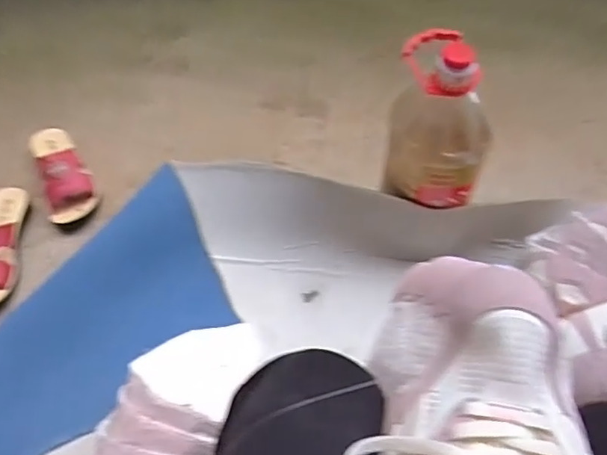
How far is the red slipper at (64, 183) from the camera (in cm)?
97.9
